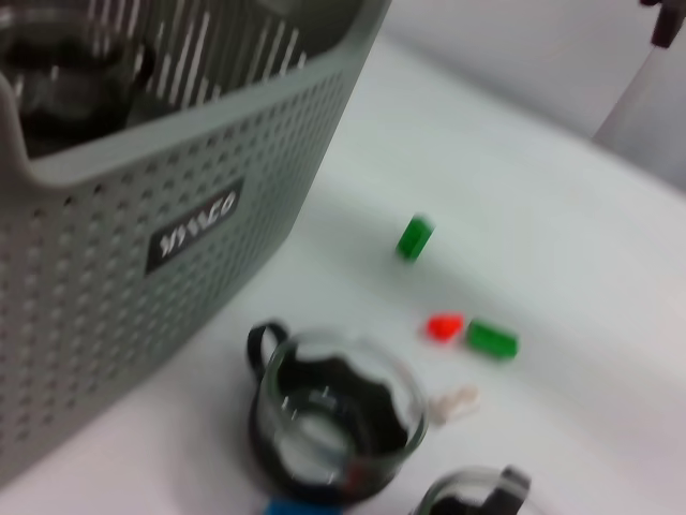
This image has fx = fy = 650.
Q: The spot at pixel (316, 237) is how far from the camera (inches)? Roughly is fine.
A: Its depth is about 18 inches.
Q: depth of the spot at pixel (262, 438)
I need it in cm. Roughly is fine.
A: Approximately 29 centimetres.
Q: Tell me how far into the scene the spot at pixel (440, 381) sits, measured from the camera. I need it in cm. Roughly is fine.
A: Approximately 38 centimetres.
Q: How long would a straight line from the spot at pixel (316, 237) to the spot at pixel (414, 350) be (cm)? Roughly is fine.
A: Somewhere around 11 centimetres.
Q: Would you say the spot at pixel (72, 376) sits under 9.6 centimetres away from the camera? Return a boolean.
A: false
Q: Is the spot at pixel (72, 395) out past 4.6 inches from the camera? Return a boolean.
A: true
